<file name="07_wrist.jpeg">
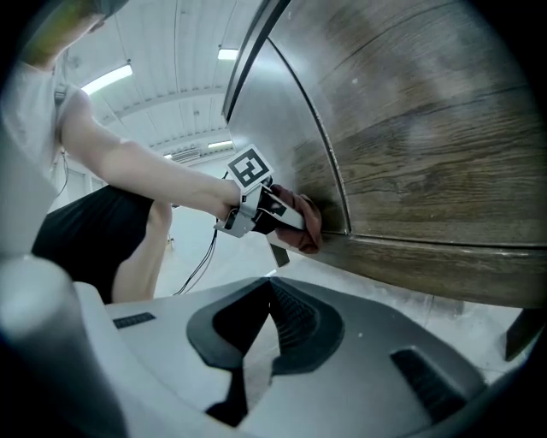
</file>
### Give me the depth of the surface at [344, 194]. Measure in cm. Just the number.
18.9

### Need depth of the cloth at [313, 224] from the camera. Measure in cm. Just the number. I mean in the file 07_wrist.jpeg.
22.5

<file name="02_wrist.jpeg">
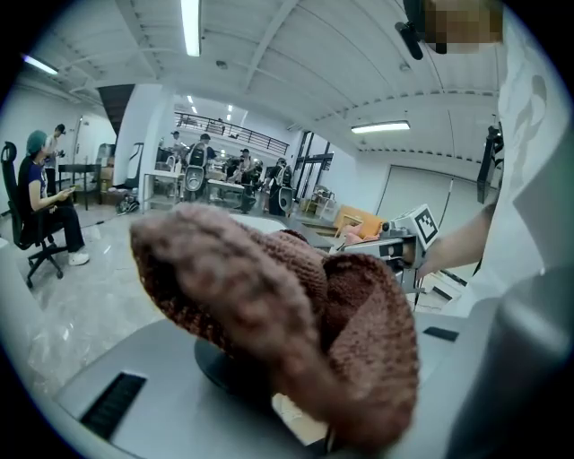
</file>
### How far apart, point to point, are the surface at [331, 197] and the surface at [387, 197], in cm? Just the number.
187.5

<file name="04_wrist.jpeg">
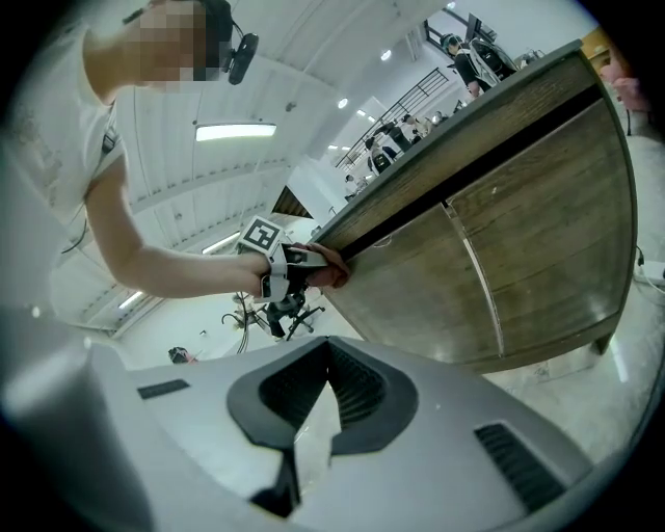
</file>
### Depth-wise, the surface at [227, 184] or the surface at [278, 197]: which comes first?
surface at [227, 184]

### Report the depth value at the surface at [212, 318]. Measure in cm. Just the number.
354.3

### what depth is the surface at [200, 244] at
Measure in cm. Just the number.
327.9

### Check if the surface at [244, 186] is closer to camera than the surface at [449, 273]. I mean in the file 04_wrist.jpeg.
nope

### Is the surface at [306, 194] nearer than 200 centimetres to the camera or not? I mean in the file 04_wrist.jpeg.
nope

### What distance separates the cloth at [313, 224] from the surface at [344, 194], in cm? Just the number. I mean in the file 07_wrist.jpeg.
7.3

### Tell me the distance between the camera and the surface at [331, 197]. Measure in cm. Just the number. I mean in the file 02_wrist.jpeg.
465.4

